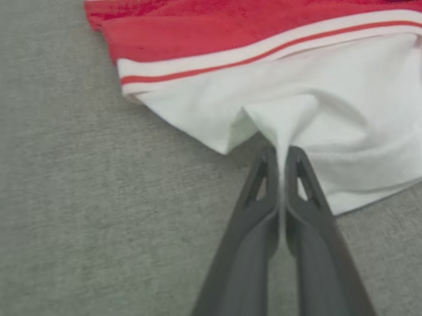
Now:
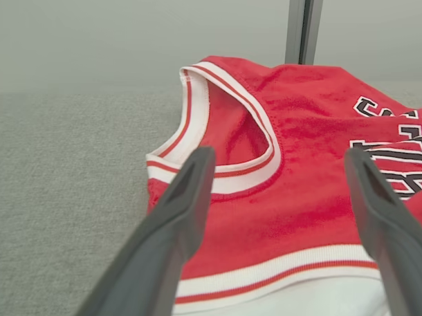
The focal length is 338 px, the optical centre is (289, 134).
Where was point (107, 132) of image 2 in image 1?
out of view
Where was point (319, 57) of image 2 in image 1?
out of view
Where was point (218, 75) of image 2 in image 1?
out of view
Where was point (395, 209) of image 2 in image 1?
on the gripper
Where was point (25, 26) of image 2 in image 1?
out of view
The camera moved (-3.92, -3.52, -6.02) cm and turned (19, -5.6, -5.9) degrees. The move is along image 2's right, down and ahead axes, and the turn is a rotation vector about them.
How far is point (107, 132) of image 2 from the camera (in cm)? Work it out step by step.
In image 1: out of view, so can't triangulate
Estimated depth ≈ 30.3 cm
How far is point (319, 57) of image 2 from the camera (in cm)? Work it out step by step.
In image 1: out of view, so can't triangulate
Estimated depth ≈ 71.7 cm
